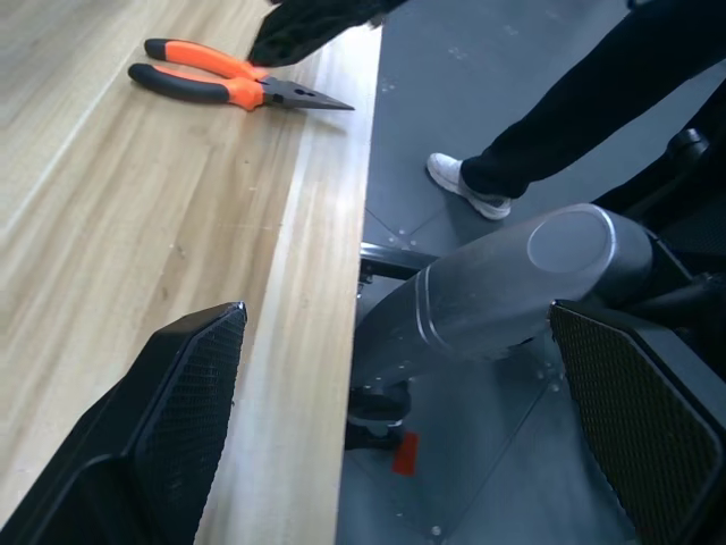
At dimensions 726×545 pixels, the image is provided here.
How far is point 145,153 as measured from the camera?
273 mm

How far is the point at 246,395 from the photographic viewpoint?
212 mm

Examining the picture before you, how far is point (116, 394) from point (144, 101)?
289mm

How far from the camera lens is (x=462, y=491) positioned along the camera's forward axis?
864 millimetres

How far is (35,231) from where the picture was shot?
22.5cm

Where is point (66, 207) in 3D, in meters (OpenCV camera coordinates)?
(-0.159, -0.038, 0.237)

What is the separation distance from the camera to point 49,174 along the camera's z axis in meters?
0.245

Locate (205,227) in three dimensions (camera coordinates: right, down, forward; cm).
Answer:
(-9.0, -2.8, 25.6)

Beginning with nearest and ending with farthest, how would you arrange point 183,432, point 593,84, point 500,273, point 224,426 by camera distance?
1. point 183,432
2. point 224,426
3. point 500,273
4. point 593,84

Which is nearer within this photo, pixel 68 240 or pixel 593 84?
pixel 68 240

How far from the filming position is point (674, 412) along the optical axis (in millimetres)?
63

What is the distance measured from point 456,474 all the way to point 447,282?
2.046 ft

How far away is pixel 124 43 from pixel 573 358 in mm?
366

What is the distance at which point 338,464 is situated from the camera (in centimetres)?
20.7

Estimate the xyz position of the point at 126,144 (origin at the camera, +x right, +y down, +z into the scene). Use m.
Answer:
(-0.145, -0.081, 0.272)

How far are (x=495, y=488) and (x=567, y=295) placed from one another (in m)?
0.704

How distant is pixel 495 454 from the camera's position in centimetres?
91.2

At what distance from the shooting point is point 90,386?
19.4 cm

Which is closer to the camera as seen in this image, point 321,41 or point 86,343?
point 86,343

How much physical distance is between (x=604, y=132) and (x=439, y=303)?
0.716 m

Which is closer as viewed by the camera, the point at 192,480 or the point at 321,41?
the point at 192,480

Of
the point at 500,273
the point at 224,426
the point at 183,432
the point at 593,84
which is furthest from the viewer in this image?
the point at 593,84

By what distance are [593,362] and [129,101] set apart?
316 millimetres
